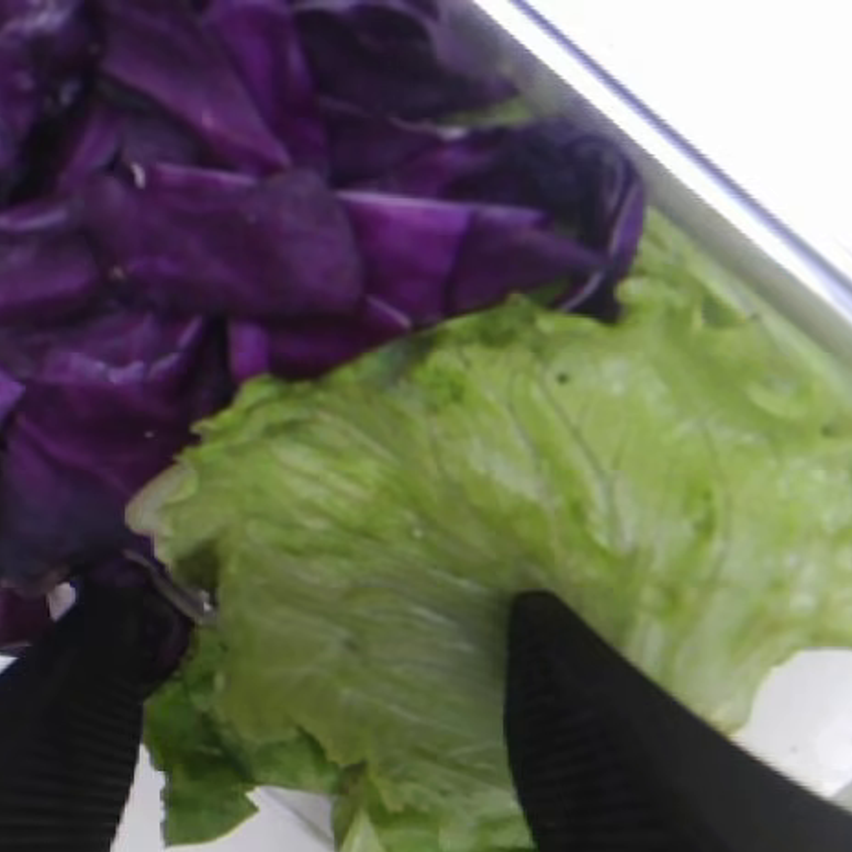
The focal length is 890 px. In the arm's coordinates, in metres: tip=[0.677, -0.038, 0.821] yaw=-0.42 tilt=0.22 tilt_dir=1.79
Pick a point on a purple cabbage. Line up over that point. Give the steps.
Purple cabbage: at (68, 219)
Where the gripper would land: (322, 593)
Gap right in the image ≈ -0.036 m
Gap up in the image ≈ 0.049 m
Image right, in the arm's axes = (cos(yaw), sin(yaw)) = (cos(-0.42), sin(-0.42)) = (0.913, -0.408)
Image up, in the arm's axes = (-sin(yaw), cos(yaw)) = (0.408, 0.913)
Move = gap right × image right + gap up × image up = -0.036 × (0.913, -0.408) + 0.049 × (0.408, 0.913) = (-0.013, 0.059) m
Target = tip + move = (0.677, -0.038) + (-0.013, 0.059) = (0.664, 0.021) m
Distance to move = √((-0.013)² + 0.059²) = 0.060 m
Lined up already (within 0.02 m)? 0.060 ≥ 0.02, so no
